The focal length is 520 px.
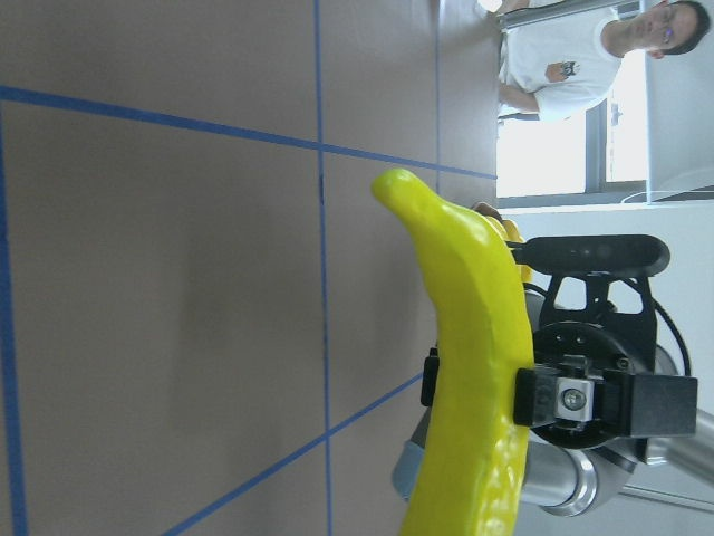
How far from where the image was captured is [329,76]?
2.318 feet

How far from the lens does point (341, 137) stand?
29.01 inches

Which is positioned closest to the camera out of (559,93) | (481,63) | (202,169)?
(202,169)

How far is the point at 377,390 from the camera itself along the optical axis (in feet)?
2.772

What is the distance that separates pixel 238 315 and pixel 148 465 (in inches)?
6.75

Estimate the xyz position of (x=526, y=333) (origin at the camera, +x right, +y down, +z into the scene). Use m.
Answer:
(0.073, 0.027, 0.224)

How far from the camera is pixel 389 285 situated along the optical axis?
869 mm

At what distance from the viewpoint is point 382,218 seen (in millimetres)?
841

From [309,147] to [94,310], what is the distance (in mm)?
347

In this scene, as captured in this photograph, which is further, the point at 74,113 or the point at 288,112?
the point at 288,112

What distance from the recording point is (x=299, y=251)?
0.661 m

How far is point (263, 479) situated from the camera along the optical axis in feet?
2.021

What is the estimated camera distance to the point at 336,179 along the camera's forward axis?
726 millimetres

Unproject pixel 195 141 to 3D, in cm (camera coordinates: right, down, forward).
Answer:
(-16.0, -12.8, 51.5)

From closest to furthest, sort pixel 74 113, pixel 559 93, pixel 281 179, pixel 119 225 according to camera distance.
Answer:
pixel 74 113 → pixel 119 225 → pixel 281 179 → pixel 559 93

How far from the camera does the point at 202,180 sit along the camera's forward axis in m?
0.524

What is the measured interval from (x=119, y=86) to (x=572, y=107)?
206.3 cm

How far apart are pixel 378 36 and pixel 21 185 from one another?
60.1cm

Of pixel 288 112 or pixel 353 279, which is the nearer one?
pixel 288 112

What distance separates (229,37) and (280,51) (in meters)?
0.086

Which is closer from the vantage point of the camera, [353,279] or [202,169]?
[202,169]

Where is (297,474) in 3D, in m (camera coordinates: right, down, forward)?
(-0.077, 0.263, 0.670)

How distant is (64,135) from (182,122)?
0.120 m
